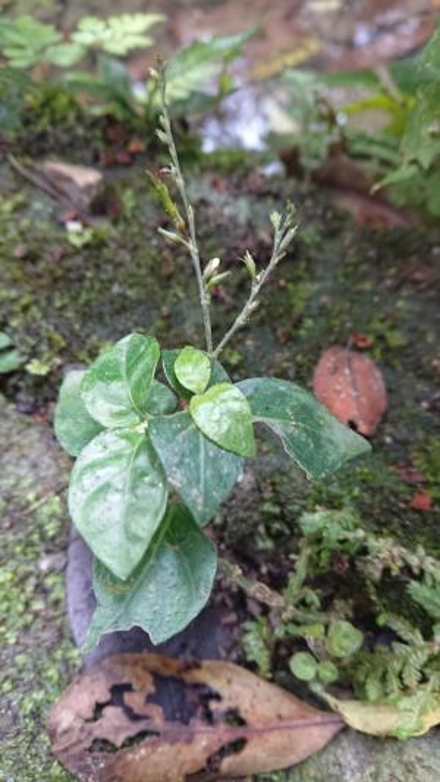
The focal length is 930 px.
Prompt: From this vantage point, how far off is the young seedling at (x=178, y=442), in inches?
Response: Estimated at 10.9 inches.

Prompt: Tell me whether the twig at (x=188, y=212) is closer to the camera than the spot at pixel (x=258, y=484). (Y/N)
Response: Y.

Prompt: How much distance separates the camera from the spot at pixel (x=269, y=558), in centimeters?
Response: I'd estimate 35.5 centimeters.

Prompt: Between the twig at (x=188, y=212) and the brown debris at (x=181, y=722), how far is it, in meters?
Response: About 0.171 meters, straight-line.

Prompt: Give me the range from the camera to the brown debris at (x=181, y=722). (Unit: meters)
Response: I'd say 0.318 meters.

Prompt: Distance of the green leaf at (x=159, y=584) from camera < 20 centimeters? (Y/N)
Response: N.

